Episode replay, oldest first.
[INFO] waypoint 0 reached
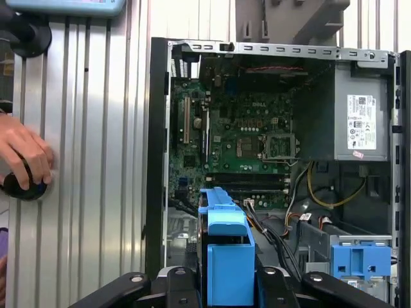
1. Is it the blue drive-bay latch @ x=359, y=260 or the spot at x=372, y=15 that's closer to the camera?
blue drive-bay latch @ x=359, y=260
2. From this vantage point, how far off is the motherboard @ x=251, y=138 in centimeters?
49.2
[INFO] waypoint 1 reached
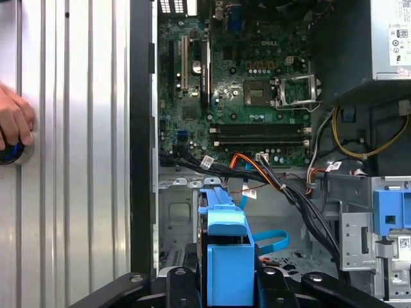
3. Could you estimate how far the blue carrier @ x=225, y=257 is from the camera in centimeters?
11.2
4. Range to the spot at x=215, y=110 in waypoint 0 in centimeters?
49.2
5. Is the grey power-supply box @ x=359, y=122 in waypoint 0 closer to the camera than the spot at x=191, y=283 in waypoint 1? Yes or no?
No.
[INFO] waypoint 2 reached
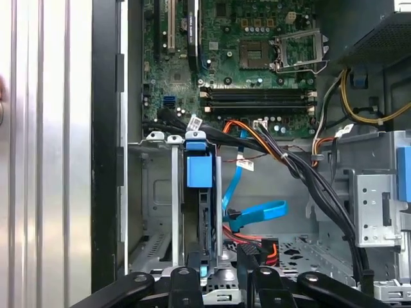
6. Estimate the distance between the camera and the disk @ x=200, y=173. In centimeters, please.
21.5
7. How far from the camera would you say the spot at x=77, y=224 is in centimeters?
37.1
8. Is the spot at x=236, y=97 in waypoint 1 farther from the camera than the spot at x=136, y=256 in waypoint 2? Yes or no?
Yes.
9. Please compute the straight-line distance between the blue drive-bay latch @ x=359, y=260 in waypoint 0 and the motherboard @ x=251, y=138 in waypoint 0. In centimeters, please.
26.1
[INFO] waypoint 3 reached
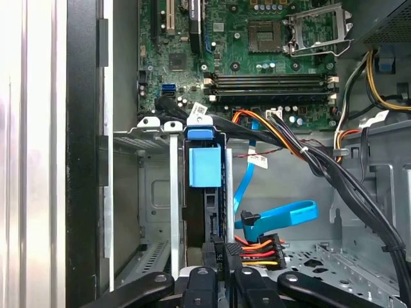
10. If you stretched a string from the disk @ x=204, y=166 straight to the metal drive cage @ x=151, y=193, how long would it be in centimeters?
17.3
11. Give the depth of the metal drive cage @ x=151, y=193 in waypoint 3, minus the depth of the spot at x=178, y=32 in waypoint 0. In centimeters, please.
-18.9
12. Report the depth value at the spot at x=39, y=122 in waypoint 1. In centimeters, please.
42.4
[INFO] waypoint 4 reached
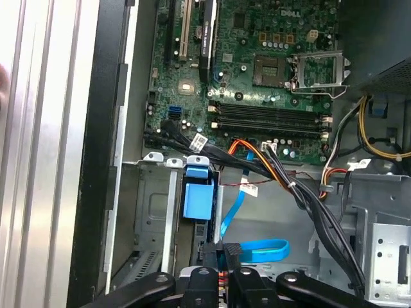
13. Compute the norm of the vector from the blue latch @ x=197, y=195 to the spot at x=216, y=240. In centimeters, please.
4.2
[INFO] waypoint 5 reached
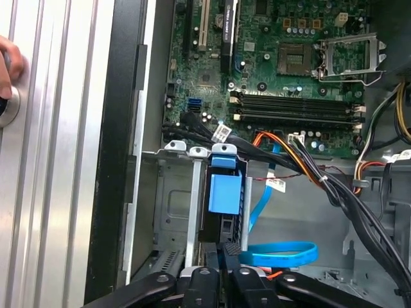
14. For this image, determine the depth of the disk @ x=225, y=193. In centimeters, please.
17.5
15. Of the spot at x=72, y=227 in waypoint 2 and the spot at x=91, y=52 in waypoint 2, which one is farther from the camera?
spot at x=72, y=227 in waypoint 2
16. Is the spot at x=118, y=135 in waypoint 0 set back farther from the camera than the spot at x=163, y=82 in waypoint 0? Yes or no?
Yes.
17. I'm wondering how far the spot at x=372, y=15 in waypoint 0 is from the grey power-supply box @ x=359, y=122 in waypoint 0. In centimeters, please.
33.5
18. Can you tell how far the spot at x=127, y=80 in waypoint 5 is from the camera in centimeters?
16.6
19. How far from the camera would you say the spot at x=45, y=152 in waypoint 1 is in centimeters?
42.3
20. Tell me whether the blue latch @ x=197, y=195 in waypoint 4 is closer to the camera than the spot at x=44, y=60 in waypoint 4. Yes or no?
Yes.
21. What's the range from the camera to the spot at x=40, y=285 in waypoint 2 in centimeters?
36.7
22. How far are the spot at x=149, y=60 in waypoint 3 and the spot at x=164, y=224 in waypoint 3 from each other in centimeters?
20.6
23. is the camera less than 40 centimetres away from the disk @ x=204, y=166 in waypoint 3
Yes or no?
Yes.
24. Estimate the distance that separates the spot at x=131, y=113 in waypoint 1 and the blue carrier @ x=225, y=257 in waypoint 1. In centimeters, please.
18.2
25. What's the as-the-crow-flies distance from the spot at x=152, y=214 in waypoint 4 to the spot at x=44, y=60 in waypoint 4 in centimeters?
27.0
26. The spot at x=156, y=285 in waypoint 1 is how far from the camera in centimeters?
11.2
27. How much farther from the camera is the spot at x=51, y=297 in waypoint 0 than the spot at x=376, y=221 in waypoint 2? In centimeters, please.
27.2
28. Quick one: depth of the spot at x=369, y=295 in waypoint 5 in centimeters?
27.3
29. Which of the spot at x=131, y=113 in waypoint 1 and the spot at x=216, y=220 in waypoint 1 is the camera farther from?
spot at x=131, y=113 in waypoint 1
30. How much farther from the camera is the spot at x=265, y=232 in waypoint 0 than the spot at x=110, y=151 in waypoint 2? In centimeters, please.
23.4
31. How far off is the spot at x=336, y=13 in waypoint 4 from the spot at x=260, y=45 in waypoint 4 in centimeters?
11.4
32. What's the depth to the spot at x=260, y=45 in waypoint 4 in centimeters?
34.2
